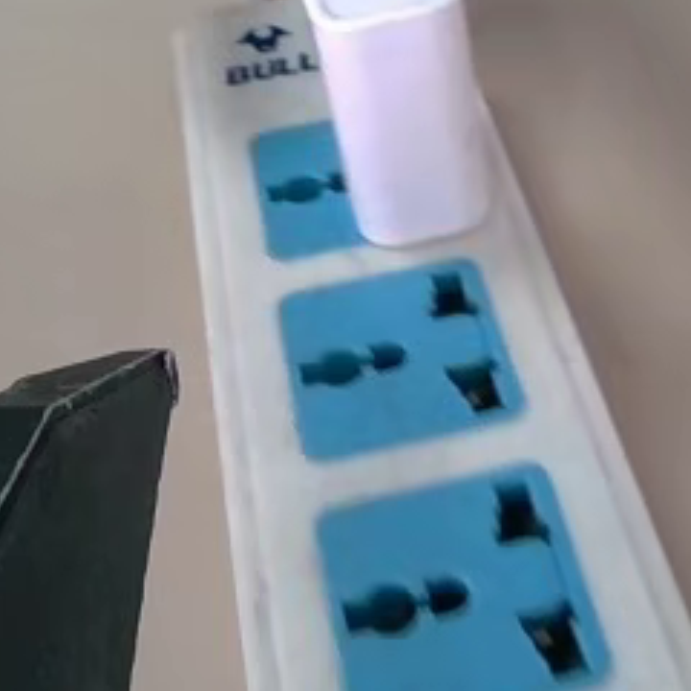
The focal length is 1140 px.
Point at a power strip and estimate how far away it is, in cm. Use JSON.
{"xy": [479, 675], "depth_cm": 15.0}
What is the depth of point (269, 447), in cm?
17.4
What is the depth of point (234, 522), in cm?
16.8
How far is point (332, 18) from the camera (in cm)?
16.7
